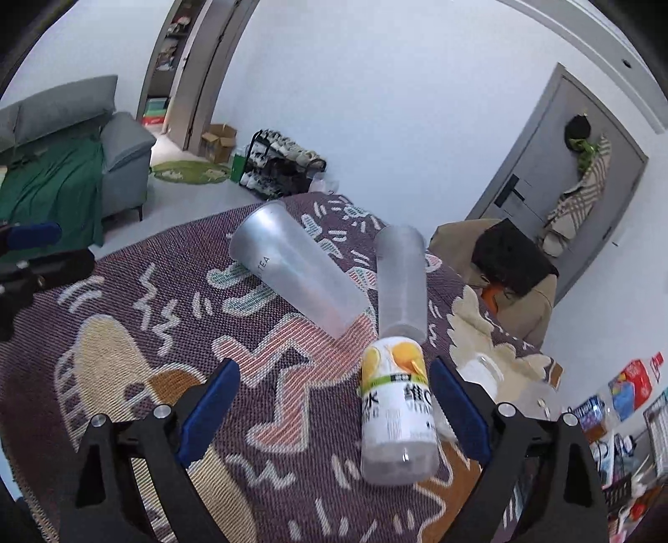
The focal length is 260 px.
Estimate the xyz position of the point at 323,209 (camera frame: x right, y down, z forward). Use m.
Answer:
(-0.018, -0.139, 0.446)

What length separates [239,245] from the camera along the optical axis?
0.832ft

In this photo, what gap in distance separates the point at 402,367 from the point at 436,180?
1562 millimetres

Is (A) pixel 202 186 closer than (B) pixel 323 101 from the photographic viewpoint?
No

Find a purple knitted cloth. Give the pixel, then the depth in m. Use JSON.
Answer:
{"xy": [292, 418], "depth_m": 0.195}

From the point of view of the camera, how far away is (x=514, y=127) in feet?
3.353

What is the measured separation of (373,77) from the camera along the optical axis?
1.300 meters

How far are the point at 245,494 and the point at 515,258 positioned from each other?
0.981 meters

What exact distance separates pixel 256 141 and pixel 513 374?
82.90 inches

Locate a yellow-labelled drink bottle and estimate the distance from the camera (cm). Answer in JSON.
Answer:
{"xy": [394, 413], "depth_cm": 17.2}

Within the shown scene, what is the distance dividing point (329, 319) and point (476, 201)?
1.528 m

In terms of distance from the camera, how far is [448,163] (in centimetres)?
135.6

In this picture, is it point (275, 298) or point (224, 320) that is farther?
point (275, 298)

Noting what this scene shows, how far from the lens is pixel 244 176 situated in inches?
75.62

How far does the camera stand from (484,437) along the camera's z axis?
61 mm

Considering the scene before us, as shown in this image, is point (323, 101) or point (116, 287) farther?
point (323, 101)

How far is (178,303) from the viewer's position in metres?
0.224

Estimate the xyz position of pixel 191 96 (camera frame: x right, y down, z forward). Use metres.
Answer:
(-1.504, -2.000, 1.827)

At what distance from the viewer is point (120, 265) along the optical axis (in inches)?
7.62
